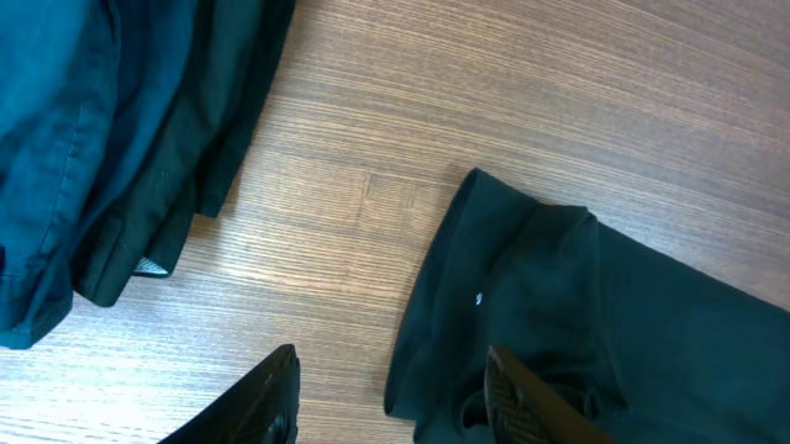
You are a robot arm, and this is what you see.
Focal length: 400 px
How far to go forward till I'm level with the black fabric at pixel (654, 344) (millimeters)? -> 199
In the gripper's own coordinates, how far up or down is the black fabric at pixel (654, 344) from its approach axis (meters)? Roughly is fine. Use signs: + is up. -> -0.18
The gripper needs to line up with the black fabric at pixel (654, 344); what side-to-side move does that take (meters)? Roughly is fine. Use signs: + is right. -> +0.23
